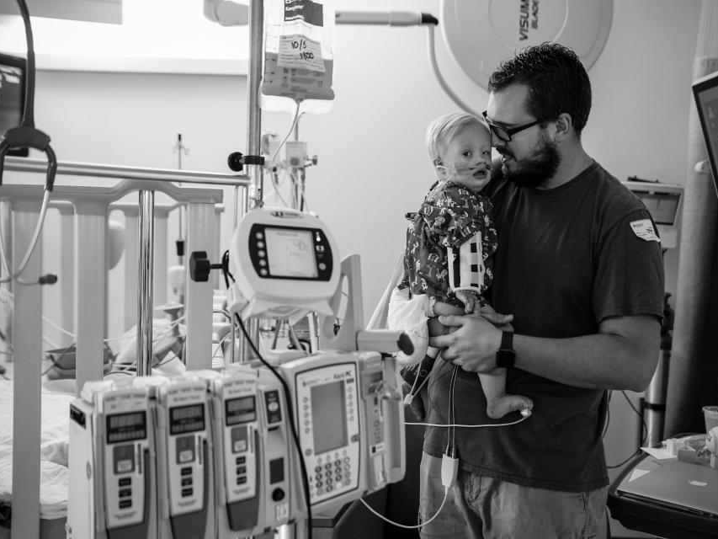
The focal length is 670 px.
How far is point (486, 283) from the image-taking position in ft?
5.20

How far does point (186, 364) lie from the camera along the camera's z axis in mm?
1690

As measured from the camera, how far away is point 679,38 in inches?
128

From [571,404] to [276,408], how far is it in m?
0.72

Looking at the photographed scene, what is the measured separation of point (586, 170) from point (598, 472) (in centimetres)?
68

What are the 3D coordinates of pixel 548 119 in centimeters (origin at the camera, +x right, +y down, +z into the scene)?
(43, -34, 154)

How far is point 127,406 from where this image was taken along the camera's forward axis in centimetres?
101

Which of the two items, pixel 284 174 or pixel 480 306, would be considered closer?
pixel 480 306

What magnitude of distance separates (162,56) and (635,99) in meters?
2.37

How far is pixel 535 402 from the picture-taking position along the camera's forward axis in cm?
153

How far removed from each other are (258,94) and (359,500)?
4.39 ft

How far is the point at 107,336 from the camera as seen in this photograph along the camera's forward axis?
11.4 ft

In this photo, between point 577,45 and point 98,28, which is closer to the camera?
point 577,45

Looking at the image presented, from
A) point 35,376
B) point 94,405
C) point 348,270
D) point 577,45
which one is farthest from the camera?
point 577,45

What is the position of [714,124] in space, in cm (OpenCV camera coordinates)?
(121, -49, 230)

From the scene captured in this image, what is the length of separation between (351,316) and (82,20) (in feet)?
9.47

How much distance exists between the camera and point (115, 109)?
348cm

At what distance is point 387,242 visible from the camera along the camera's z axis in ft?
11.3

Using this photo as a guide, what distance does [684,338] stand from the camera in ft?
8.85

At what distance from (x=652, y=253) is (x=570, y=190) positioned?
23cm

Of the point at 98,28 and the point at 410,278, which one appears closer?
the point at 410,278

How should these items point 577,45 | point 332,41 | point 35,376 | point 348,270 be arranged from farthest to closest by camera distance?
point 577,45 → point 332,41 → point 35,376 → point 348,270

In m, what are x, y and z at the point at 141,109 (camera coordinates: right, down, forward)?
(-1.12, -0.83, 3.49)
